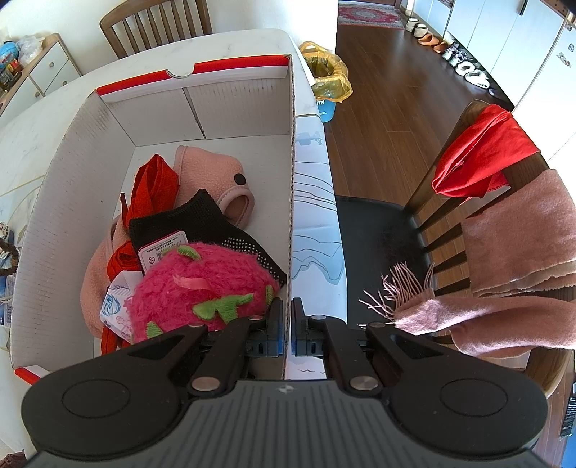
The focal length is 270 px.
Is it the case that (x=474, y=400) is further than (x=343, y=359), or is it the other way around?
(x=343, y=359)

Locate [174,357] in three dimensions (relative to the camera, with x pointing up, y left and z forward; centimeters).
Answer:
(-3.0, 3.4, 6.7)

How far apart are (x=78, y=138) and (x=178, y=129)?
0.130 meters

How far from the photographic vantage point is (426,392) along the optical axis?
0.165ft

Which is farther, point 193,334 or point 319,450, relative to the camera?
point 193,334

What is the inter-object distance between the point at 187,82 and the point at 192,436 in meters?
0.298

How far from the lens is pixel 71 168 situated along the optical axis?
199 mm

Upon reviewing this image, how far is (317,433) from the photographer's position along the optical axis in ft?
0.142

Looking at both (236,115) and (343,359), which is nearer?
(343,359)

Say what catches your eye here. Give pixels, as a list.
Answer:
- red cloth [151,187]
- pink scarf [515,230]
- pink fuzzy toy [202,288]
- chair [384,231]

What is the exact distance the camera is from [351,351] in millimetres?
74

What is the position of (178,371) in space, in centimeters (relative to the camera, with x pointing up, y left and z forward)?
(-3.4, 3.2, 6.4)

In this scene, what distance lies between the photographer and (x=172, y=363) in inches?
2.51

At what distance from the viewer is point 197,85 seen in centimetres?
22.9

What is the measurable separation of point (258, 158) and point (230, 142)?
0.160ft

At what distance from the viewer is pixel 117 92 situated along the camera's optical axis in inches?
8.50

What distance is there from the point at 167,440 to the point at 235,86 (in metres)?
0.293

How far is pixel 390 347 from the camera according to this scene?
7.2 cm
